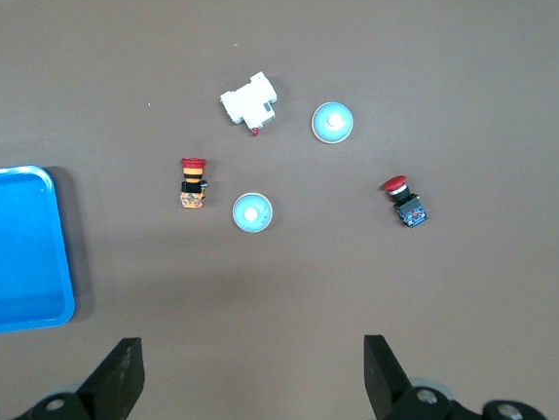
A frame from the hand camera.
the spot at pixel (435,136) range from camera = 60.0 cm.
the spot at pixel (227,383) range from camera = 65.1 cm.
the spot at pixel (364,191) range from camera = 61.1 cm.
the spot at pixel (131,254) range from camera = 62.9 cm.
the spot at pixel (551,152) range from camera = 59.9 cm.
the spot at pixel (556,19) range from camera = 57.7 cm.
